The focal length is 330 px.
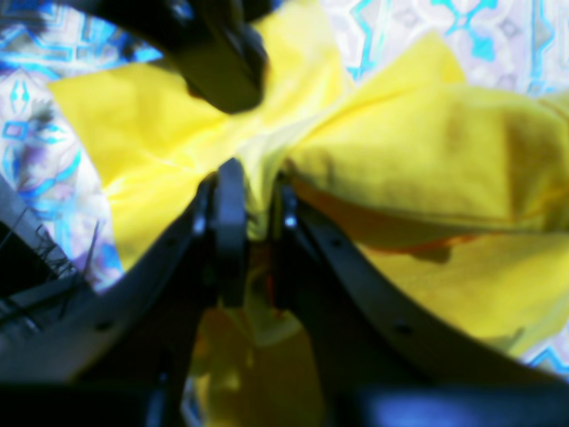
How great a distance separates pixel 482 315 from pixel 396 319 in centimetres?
16.6

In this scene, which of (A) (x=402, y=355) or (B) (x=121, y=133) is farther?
(B) (x=121, y=133)

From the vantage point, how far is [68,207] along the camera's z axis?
19.4 cm

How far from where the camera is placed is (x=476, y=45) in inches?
8.34

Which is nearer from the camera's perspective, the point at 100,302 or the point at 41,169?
the point at 100,302

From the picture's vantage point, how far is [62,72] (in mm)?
187

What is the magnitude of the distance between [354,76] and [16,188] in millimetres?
223

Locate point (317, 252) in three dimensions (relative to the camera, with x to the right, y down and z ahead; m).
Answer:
(0.008, 0.010, 0.084)

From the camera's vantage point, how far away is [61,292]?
21.2 centimetres

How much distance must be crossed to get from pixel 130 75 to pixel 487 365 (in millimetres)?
183

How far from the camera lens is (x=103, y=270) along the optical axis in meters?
0.20

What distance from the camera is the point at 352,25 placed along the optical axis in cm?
20.2

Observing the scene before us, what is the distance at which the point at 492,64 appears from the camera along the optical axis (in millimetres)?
214

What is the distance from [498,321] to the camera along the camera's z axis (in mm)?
196

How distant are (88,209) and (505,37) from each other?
0.923 feet

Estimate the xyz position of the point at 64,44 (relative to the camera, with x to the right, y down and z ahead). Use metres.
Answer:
(-0.135, -0.104, 0.186)

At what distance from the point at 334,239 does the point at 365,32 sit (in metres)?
0.17

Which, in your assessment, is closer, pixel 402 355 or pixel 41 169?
pixel 402 355

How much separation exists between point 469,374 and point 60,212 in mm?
223

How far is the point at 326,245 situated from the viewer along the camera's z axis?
0.08 m

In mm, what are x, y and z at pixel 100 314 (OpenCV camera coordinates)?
(-34, 19, 57)
